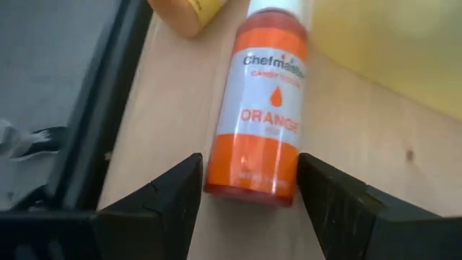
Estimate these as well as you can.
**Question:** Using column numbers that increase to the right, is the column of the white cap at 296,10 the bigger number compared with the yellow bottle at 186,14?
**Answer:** yes

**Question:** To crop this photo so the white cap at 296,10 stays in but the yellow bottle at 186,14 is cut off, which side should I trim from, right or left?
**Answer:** left

